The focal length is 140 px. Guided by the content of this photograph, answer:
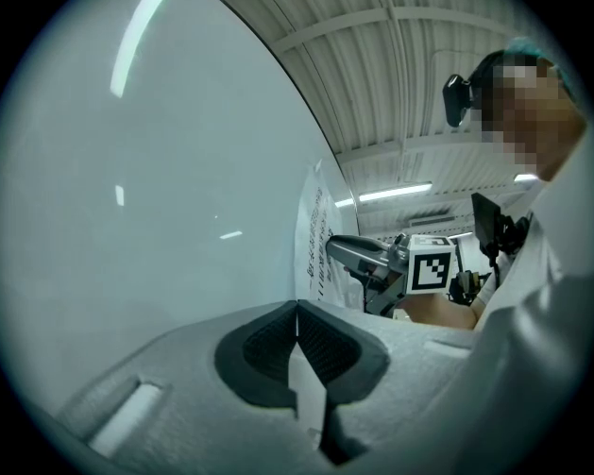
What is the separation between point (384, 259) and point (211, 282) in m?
0.223

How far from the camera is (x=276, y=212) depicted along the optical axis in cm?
13.8

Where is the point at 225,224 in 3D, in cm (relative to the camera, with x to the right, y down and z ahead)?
(-4.7, -0.9, 8.7)

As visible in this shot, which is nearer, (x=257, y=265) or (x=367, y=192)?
(x=257, y=265)

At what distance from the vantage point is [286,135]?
182mm

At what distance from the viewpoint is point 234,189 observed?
0.319 ft

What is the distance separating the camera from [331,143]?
65.09 inches

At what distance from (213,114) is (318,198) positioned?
201 mm

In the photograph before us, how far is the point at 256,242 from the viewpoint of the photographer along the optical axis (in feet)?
0.360

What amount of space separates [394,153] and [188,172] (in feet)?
7.133

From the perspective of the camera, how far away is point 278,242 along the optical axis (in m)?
0.133

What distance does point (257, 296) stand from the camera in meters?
0.101

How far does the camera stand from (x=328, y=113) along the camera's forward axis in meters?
1.283

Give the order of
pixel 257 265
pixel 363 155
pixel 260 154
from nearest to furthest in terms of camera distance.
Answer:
pixel 257 265, pixel 260 154, pixel 363 155

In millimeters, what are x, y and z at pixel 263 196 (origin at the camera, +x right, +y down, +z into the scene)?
(-30, -37, 125)

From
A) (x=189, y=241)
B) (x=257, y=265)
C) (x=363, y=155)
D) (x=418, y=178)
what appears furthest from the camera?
(x=418, y=178)

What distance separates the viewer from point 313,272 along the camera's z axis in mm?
184

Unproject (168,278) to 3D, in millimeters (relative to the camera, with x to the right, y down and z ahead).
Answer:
(-62, 20, 54)

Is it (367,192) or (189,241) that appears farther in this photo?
(367,192)

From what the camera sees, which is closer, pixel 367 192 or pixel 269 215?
pixel 269 215

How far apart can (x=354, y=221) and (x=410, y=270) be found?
1.817 ft

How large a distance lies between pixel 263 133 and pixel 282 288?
165 mm

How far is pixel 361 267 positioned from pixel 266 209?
170mm
